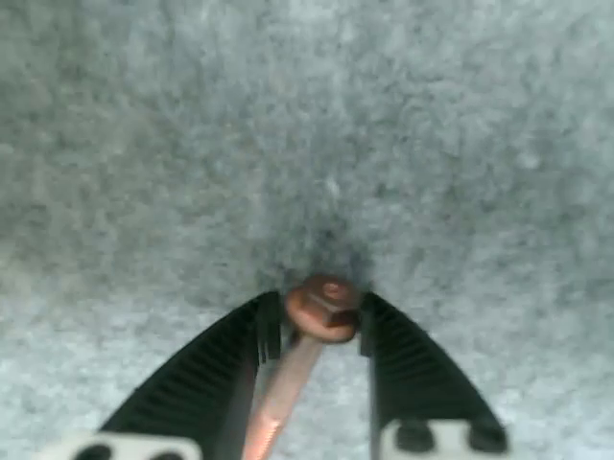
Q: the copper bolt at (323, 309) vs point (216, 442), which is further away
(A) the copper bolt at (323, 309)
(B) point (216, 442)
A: A
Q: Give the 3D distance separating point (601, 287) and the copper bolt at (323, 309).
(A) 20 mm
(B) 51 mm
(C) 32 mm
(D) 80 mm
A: D
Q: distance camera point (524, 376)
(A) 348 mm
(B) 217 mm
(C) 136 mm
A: C
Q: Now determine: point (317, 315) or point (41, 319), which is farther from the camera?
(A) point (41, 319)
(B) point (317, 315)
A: A
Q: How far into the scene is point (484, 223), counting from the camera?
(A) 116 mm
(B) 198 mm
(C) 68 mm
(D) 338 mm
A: A
